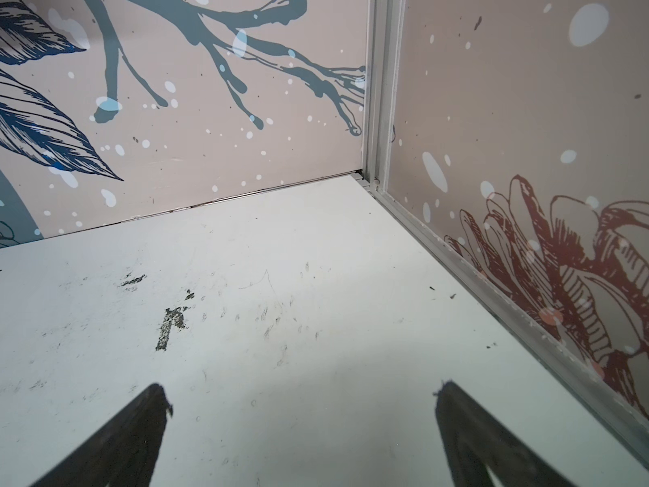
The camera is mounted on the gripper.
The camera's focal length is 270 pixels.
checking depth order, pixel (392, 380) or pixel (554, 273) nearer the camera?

pixel (392, 380)

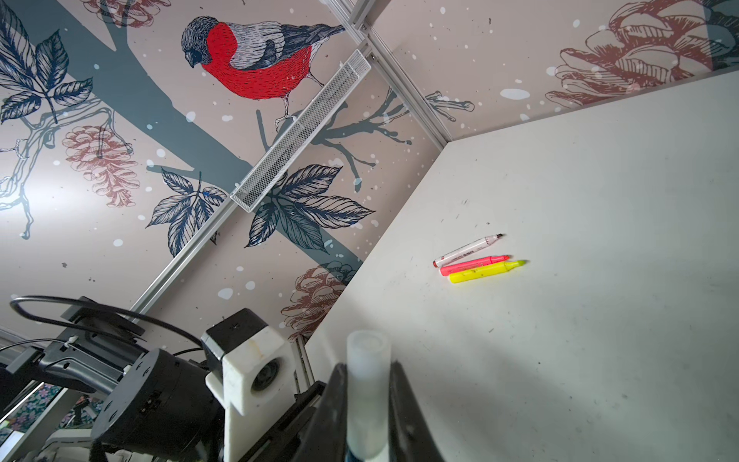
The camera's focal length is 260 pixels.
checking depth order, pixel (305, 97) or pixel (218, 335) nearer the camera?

pixel (218, 335)

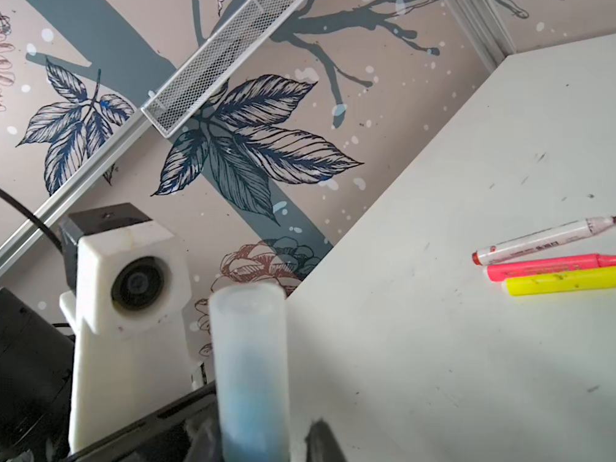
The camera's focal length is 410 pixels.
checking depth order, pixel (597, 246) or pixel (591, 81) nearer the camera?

pixel (597, 246)

